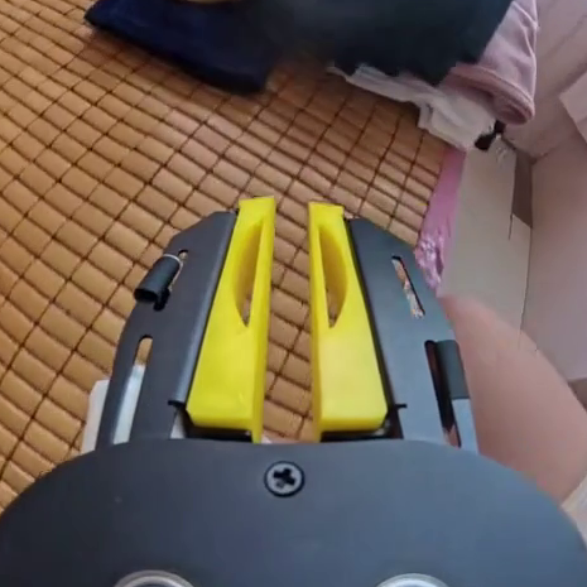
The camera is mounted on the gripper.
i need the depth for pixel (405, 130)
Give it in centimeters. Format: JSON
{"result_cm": 48.3}
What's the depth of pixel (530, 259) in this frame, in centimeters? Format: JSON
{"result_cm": 136.6}
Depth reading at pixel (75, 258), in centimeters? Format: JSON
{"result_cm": 31.9}
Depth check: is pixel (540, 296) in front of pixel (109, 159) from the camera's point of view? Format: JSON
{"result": false}
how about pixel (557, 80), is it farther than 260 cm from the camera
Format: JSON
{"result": false}
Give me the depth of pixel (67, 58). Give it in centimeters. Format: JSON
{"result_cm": 35.1}
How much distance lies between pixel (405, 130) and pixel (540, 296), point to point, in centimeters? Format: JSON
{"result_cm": 114.2}
